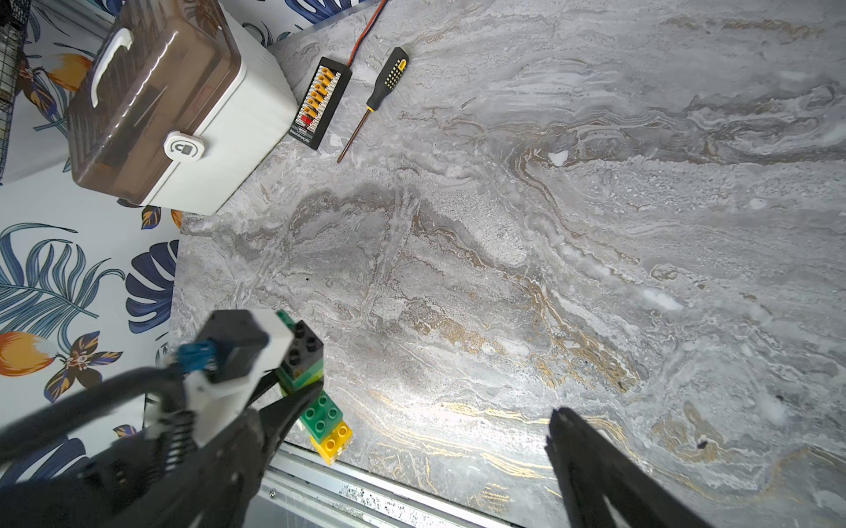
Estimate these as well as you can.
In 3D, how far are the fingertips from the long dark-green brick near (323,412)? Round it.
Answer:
10 inches
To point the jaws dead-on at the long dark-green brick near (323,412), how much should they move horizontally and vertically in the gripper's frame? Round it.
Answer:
left by 4 inches, then down by 7 inches
